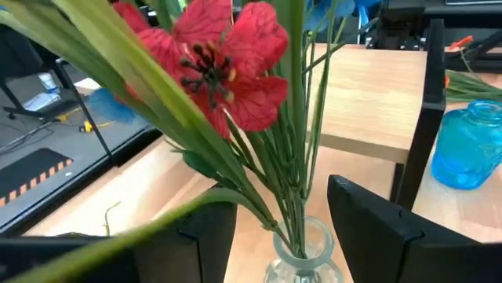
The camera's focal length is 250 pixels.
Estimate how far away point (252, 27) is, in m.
0.068
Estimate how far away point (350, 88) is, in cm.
23.8
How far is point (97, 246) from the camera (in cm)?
3.6
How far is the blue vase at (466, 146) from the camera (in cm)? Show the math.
Actual size ≈ 9.7 cm
Edge pixels: (466, 108), (466, 189)
Size in pixels = 189 - 108 = 81 px
Distance from the camera = focal length * actual size / size in pixels = 250 * 9.7 / 81 = 29.9 cm
